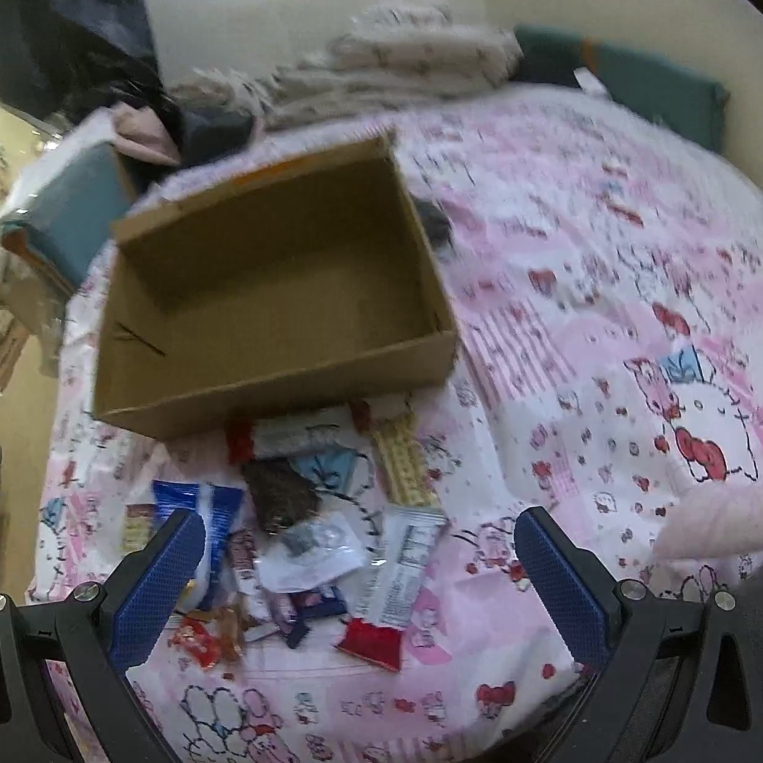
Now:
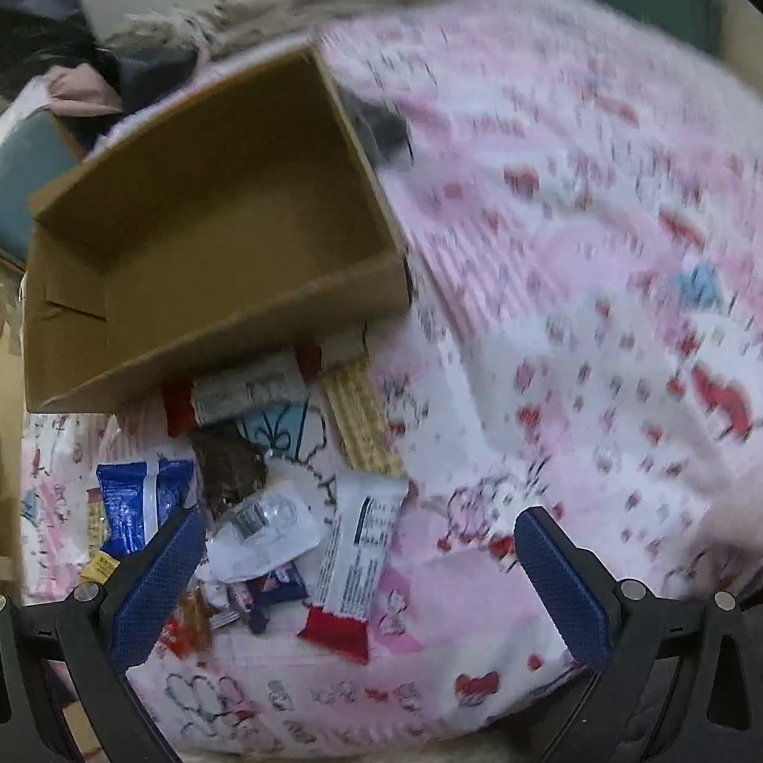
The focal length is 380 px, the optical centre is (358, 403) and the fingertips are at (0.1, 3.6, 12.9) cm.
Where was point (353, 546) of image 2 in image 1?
[396, 564]
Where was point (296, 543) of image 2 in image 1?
[341, 563]
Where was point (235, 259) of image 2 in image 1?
[299, 321]
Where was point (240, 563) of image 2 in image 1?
[288, 578]
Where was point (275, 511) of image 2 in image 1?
[325, 534]
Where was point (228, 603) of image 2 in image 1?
[269, 616]
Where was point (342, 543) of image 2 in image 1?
[387, 561]
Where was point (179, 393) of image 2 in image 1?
[241, 428]
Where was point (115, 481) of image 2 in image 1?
[171, 496]
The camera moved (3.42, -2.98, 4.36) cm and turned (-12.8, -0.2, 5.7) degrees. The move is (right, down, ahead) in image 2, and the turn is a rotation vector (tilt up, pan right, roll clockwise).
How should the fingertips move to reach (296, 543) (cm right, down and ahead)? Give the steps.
Same point in image 1: (341, 563)
Lens distortion: small
Corrected for the turn = (341, 563) rotated by (12.8, 0.2, -5.7) degrees = (354, 471)
Disparity in y = 471 - 543 = -72 px
Pixels from centre = 471 - 403 = 68 px
Depth = (focal length · move down - pixels from centre · move ahead) / disparity = (380 · (-2.98) - 68 · 4.36) / (-72) = (-1132.4 - 296.48) / (-72) = -1428.88 / (-72) = 19.8 cm
Right of the camera ≈ -3.5 cm
Down from the camera ≈ 7.8 cm
Offset = (right, down, depth) - fingertips = (-3.5, 7.8, 19.8) - (0.1, 3.6, 12.9) = (-3.6, 4.2, 6.9) cm
Would closing now pinch that exact spot? no
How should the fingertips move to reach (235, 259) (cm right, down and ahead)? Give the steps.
Same point in image 1: (299, 321)
Lens distortion: too large to triangulate
Depth by eye ≈ 28.3 cm
Right of the camera ≈ -10.1 cm
Down from the camera ≈ -11.8 cm
Offset = (right, down, depth) - fingertips = (-10.1, -11.8, 28.3) - (0.1, 3.6, 12.9) = (-10.2, -15.4, 15.4) cm
Would closing now pinch that exact spot? no
